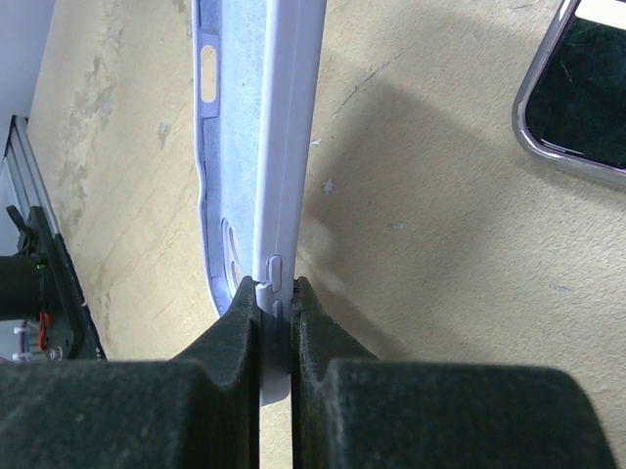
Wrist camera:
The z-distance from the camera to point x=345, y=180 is 17.3 centimetres.
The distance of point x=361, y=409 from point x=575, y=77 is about 11.4 centimetres.
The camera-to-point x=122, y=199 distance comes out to 31.5 centimetres.
